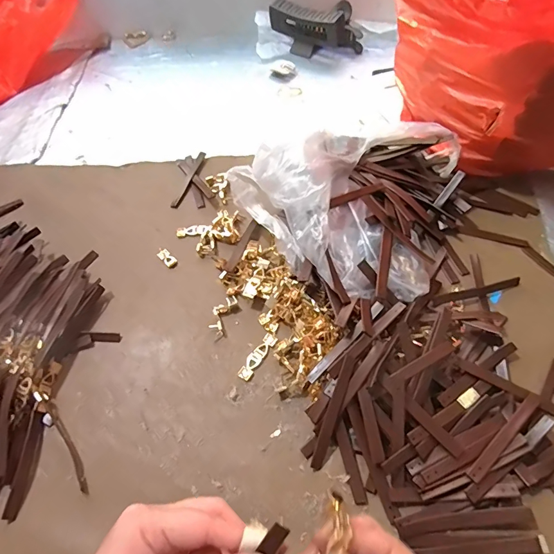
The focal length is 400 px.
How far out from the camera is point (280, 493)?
0.33 metres

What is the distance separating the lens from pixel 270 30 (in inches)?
27.04

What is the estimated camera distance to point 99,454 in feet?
1.15

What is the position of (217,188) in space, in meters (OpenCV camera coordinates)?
(-0.075, -0.111, 0.505)

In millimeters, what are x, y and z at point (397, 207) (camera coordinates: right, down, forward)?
(131, -75, 438)

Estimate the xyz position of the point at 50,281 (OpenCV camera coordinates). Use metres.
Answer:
(-0.242, 0.004, 0.430)

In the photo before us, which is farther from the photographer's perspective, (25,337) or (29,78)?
(29,78)

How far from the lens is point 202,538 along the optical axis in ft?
0.73

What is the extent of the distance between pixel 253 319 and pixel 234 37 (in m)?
0.55

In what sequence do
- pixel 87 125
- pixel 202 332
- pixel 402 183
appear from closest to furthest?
pixel 202 332 < pixel 402 183 < pixel 87 125

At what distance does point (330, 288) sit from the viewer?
1.207 feet

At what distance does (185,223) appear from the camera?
49.0 centimetres

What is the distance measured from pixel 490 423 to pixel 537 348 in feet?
0.31

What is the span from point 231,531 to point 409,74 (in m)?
0.51

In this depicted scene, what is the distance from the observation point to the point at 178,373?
38.9 centimetres

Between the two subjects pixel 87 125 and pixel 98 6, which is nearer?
pixel 87 125

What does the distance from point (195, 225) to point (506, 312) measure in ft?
1.14

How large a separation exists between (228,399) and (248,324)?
7.7 centimetres

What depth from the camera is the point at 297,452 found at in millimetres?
339

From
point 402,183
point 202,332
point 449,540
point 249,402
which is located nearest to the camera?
point 449,540

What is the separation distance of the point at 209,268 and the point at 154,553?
0.28 meters

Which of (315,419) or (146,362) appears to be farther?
(146,362)

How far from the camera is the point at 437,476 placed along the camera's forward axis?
31.2cm
